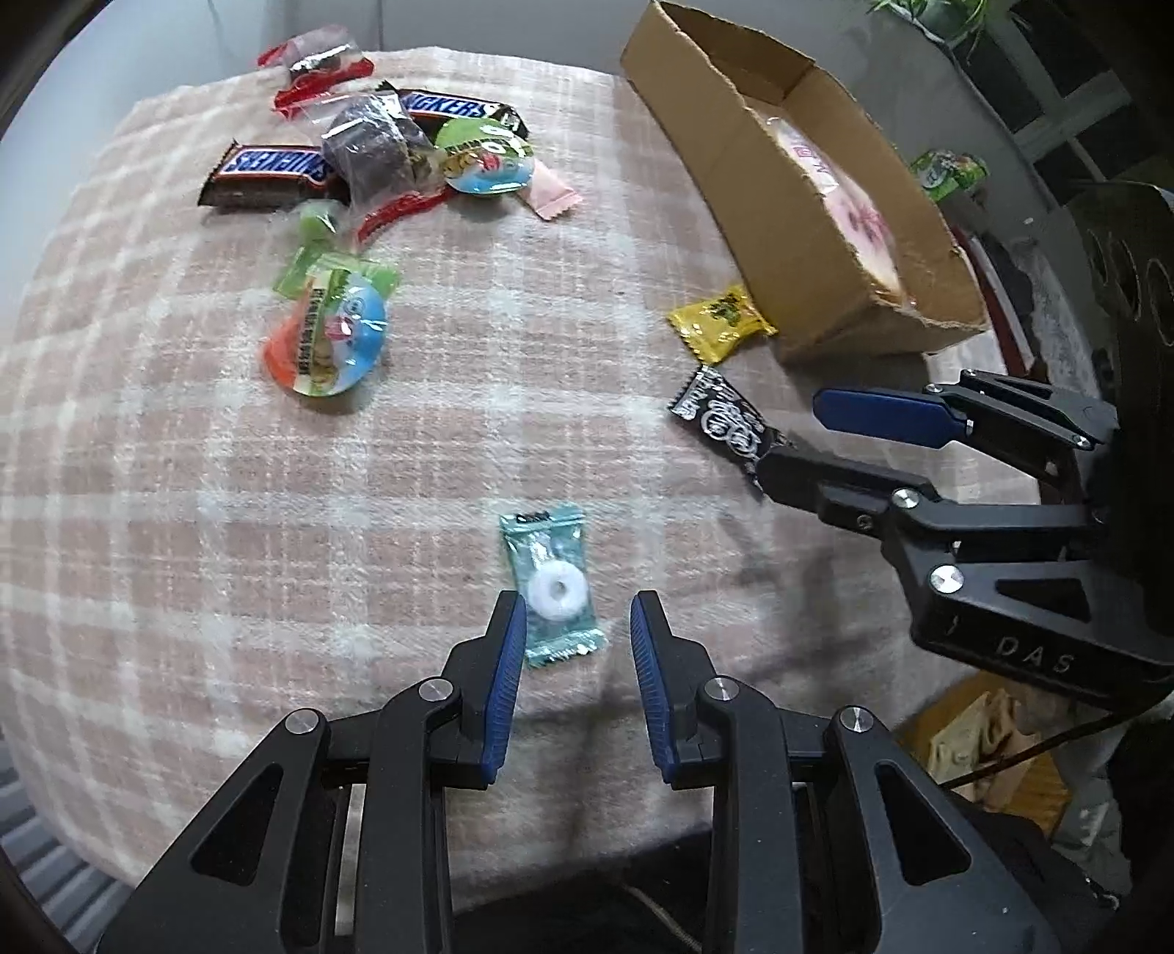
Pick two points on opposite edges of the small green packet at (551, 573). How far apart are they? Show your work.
Real size ~ 4.6 cm
Edges: (540, 511), (568, 658)
Apparent size = sqrt((568 - 540)**2 + (658 - 511)**2) = 150 px
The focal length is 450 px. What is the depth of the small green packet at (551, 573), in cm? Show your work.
Distance from the camera = focal length * real size / apparent size = 450 * 4.6 / 150 = 13.8 cm
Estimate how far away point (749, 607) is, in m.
0.157
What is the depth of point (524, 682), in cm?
12.9
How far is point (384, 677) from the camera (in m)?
0.118
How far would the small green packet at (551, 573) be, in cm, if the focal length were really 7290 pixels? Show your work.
Distance from the camera = focal length * real size / apparent size = 7290 * 4.6 / 150 = 223.6 cm
